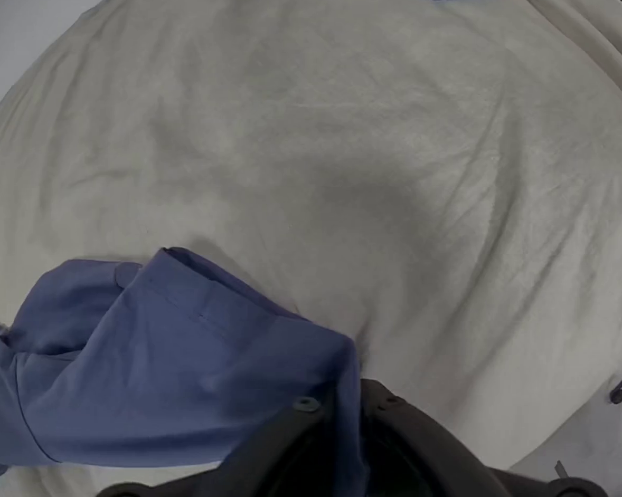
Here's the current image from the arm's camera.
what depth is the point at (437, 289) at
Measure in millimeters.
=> 114 millimeters
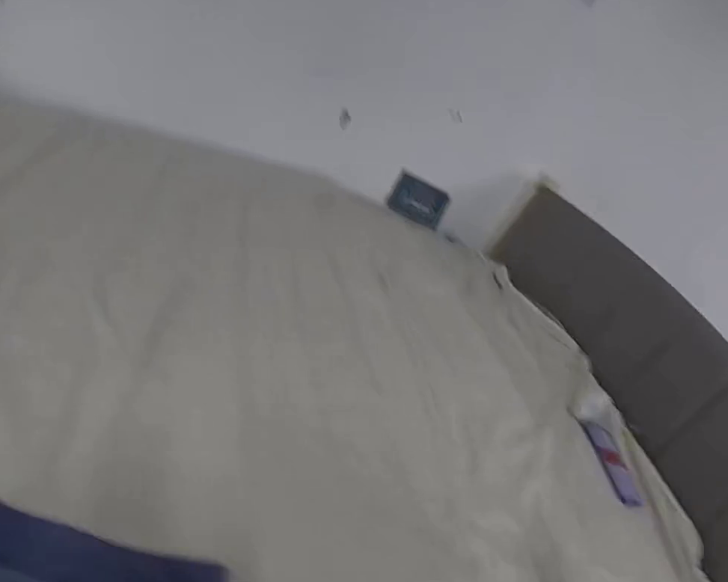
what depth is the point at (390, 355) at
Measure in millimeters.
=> 550 millimeters
